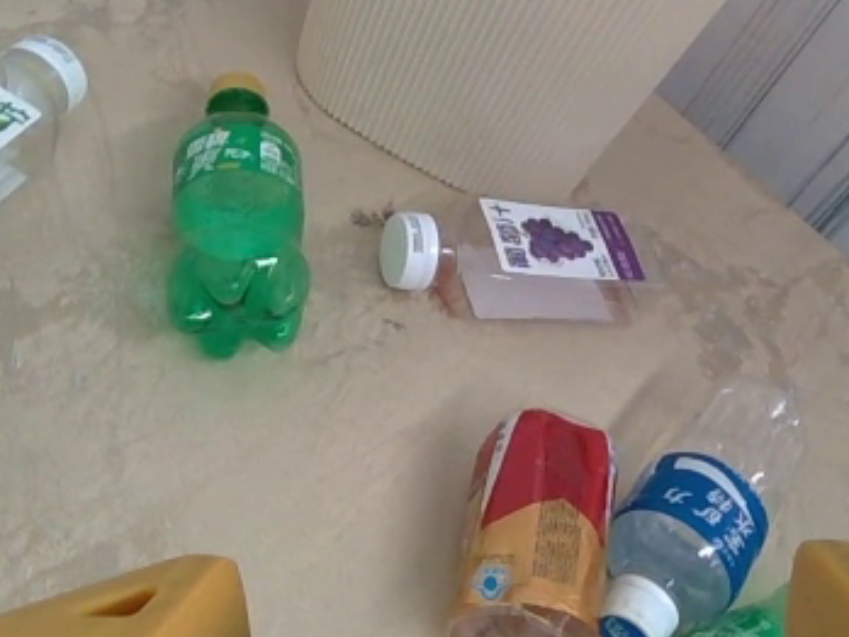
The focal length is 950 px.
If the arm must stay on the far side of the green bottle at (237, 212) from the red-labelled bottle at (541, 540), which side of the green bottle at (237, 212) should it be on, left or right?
Left
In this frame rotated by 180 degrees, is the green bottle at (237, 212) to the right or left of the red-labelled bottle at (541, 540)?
Right
